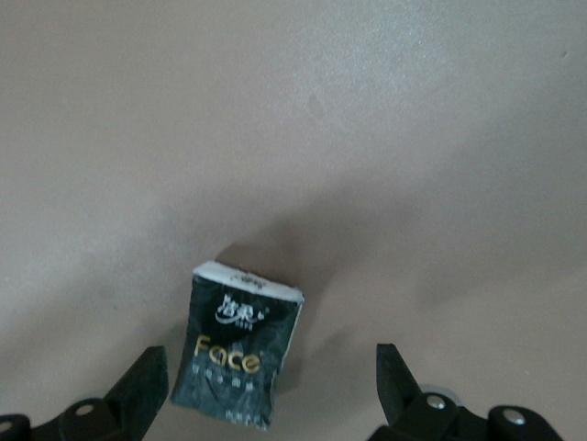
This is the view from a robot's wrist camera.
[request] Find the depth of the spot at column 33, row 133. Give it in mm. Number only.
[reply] 177
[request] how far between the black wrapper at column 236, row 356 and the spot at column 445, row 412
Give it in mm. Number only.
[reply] 97
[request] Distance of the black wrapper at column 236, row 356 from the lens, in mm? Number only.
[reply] 165
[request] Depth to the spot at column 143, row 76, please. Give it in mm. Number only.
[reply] 169
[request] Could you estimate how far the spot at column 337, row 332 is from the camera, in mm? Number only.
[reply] 189
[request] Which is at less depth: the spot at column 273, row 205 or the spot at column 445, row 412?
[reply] spot at column 445, row 412
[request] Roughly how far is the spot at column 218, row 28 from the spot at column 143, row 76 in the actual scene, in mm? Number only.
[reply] 43
